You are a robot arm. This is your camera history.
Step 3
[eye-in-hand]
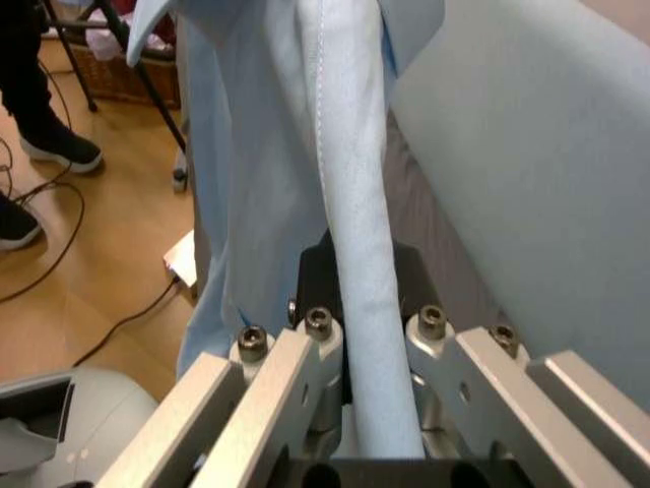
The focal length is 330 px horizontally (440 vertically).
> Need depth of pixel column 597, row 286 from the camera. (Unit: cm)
52.6 centimetres
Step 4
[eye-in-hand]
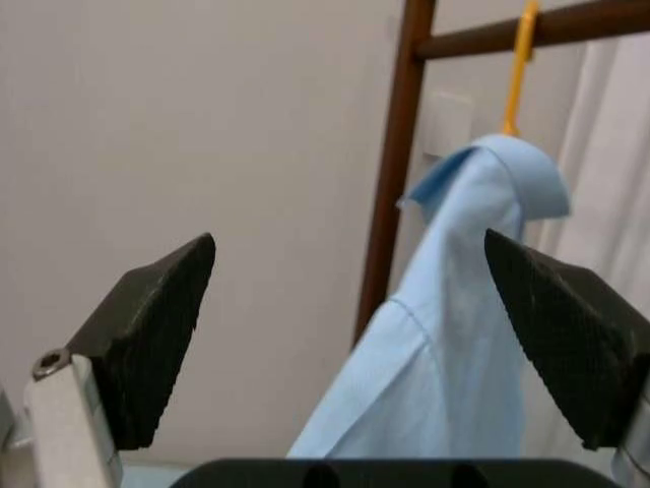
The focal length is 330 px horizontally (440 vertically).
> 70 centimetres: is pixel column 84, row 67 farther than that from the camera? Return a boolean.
False
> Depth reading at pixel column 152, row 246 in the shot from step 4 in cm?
58.1 centimetres
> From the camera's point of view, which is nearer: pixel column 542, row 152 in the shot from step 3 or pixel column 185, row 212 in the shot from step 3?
Pixel column 542, row 152 in the shot from step 3
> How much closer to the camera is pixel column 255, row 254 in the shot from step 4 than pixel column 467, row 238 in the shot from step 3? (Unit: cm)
16.2 centimetres
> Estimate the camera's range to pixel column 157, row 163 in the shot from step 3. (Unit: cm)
135.6 centimetres
